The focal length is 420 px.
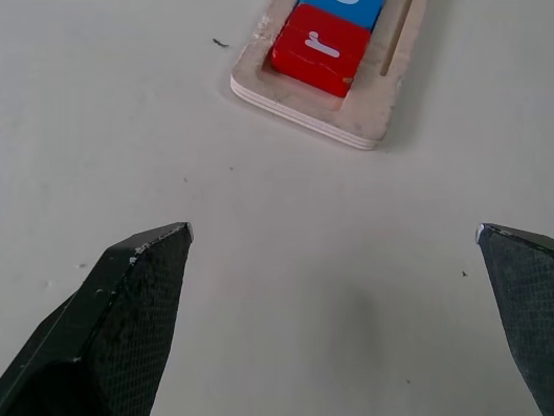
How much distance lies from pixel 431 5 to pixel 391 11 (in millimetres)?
25

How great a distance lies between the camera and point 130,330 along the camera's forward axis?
0.224 feet

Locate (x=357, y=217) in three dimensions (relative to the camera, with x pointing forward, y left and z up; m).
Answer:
(0.138, -0.027, -0.003)

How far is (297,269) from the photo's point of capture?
127mm

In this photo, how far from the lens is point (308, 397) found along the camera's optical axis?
0.11 metres

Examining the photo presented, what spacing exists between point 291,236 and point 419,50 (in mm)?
104

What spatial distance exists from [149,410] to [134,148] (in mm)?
90

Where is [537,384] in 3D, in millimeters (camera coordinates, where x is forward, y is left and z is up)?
(76, -50, -34)

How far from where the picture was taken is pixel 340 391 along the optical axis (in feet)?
0.37

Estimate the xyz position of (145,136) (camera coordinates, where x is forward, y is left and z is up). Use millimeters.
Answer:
(144, 45, 24)

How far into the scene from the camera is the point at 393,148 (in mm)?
152

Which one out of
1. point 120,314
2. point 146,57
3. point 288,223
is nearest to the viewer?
point 120,314

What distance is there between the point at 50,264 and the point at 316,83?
0.11 metres

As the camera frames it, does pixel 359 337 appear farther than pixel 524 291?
Yes

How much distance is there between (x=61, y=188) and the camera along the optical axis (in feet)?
0.43

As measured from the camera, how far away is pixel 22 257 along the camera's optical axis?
4.77 inches

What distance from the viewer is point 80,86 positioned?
149mm

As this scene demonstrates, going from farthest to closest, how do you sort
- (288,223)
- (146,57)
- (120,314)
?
1. (146,57)
2. (288,223)
3. (120,314)

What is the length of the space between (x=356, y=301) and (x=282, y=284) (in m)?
0.02

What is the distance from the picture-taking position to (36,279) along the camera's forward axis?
0.12 m

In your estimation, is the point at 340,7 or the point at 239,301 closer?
the point at 239,301

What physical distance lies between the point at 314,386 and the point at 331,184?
65 mm

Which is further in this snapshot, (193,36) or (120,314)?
(193,36)
